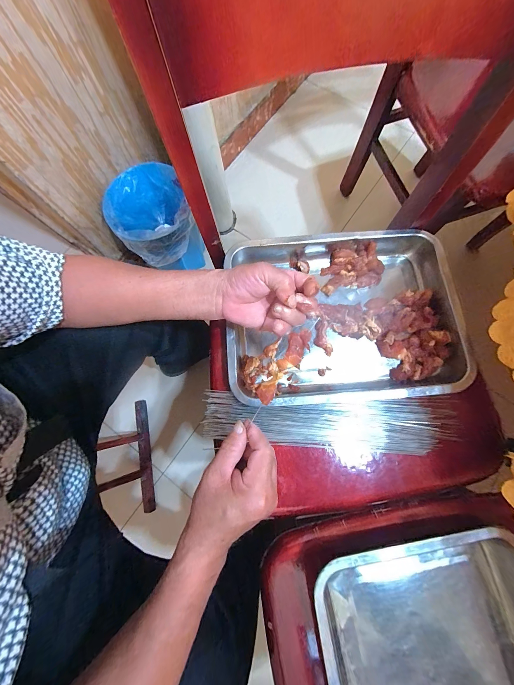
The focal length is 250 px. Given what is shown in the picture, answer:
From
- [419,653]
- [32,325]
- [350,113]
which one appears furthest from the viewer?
[350,113]

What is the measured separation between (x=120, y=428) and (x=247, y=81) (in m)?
0.865

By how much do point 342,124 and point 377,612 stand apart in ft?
4.714

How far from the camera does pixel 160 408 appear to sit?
811 millimetres

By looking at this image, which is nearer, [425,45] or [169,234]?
[425,45]

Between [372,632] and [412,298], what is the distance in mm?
456

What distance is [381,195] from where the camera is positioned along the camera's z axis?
996 millimetres

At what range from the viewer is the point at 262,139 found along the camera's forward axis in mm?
1076

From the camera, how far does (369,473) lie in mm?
368

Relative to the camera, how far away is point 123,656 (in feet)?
0.726

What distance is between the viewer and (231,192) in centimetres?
102.7

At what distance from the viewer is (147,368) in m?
0.817

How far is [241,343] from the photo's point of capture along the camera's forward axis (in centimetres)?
39.9

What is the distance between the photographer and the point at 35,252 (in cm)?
26.8

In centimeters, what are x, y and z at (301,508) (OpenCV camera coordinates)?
(6.3, 23.5, 36.0)

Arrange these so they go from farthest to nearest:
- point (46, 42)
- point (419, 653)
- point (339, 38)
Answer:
point (46, 42)
point (419, 653)
point (339, 38)

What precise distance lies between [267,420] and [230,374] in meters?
0.089

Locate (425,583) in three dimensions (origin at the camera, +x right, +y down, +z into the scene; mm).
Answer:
(219, 311, 331)

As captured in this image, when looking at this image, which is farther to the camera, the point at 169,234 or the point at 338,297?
the point at 169,234

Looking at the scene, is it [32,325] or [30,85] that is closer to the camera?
[32,325]

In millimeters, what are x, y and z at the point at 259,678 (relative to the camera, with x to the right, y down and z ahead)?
(6, 858, 659)

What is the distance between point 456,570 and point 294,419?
0.917ft

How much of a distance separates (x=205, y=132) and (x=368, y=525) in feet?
2.744
